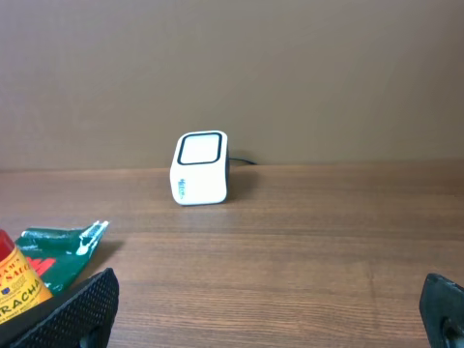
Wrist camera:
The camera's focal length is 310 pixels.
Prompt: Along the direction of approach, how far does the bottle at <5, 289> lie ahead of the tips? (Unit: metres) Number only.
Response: 0.097

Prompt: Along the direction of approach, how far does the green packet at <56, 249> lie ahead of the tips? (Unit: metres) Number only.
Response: 0.249

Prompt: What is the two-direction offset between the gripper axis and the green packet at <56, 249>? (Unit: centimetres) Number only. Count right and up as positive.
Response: -27.6, -18.5

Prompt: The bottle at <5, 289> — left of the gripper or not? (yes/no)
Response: Yes.

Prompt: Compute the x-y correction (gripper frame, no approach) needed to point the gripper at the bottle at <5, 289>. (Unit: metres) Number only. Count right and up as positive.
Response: -0.193, -0.100

